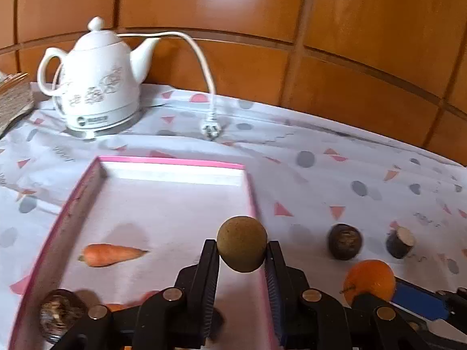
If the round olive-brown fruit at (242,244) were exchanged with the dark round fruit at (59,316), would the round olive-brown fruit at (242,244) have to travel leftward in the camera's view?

Yes.

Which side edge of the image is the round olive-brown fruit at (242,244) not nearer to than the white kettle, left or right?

Left.

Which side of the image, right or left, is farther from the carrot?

Right.

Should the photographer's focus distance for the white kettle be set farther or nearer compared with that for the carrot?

Farther.

